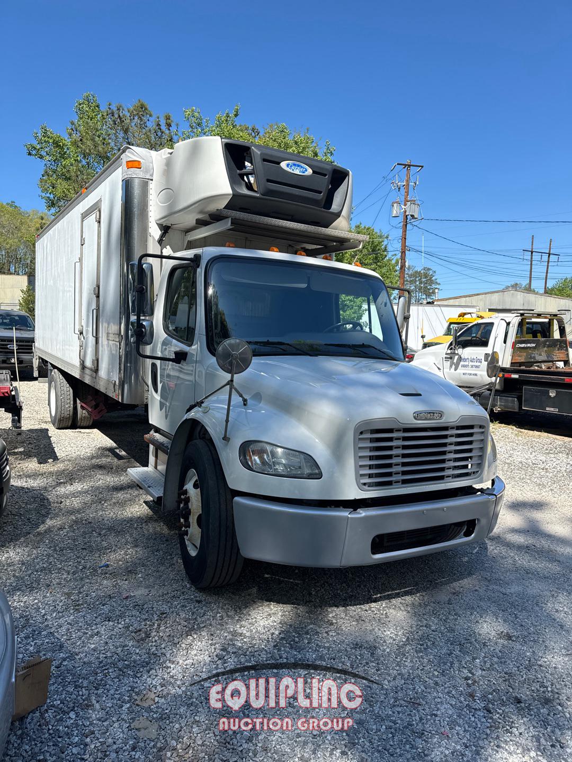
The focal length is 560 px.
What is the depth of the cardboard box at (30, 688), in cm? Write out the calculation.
Opposite edges: (32, 658), (28, 714)
Real span: about 24.4 cm
Apparent span = sqrt((32 - 28)^2 + (714 - 658)^2) = 56 px
Distance = focal length * real span / apparent span = 560 * 24.4 / 56 = 244.0 cm
